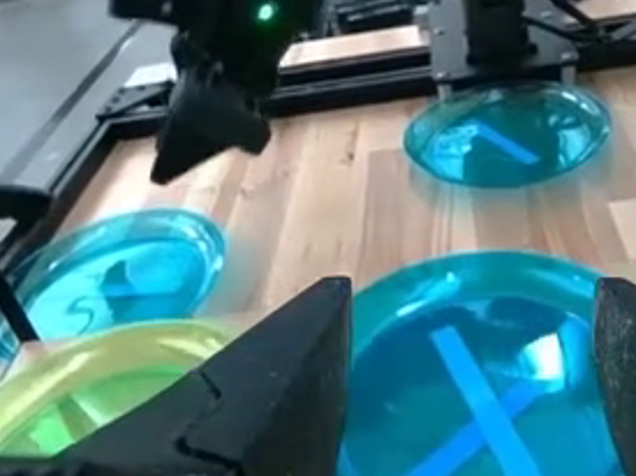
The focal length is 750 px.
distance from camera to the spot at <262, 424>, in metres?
0.066 meters
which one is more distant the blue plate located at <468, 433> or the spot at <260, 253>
the spot at <260, 253>
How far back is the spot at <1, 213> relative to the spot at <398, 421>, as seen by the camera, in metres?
0.279 meters
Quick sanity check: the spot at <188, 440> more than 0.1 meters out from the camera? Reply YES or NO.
NO
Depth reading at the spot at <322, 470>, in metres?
0.089 meters
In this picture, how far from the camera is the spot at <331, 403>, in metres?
0.092 meters
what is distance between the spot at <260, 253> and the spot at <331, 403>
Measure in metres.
0.430 meters
